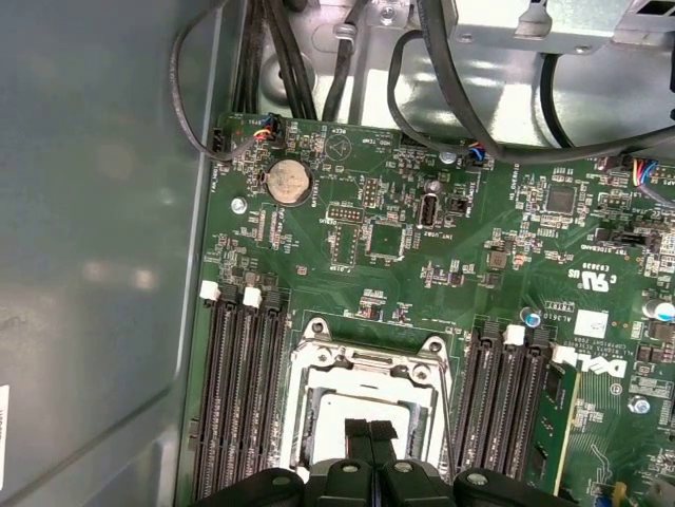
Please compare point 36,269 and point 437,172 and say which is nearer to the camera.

point 36,269

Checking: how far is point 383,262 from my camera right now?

approximately 0.196 metres

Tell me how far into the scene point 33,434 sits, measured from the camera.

approximately 0.120 metres

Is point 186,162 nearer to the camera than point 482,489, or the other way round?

point 482,489

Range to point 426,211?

approximately 0.181 metres

